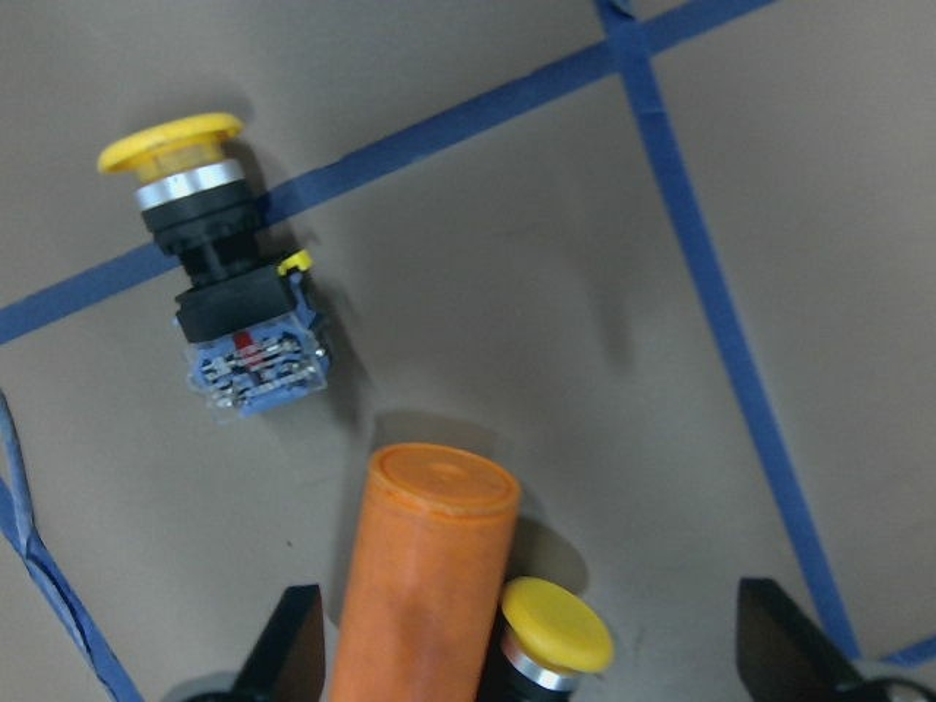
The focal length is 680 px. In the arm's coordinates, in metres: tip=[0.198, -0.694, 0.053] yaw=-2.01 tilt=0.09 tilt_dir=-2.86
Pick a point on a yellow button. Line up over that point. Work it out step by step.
Yellow button: at (560, 632)
Where the gripper would land: (509, 534)
Gap right in the image ≈ 0.017 m
Gap up in the image ≈ -0.038 m
Image right, in the arm's axes = (cos(yaw), sin(yaw)) = (cos(-2.01), sin(-2.01)) = (-0.425, -0.905)
Image up, in the arm's axes = (-sin(yaw), cos(yaw)) = (0.905, -0.425)
Move = gap right · image right + gap up · image up = 0.017 · (-0.425, -0.905) + (-0.038) · (0.905, -0.425) = (-0.042, 0.001) m
Target = tip + move = (0.198, -0.694) + (-0.042, 0.001) = (0.156, -0.693) m
Distance to move = √((-0.042)² + 0.001²) = 0.042 m
Already lined up (within 0.02 m)? 0.042 ≥ 0.02, so no
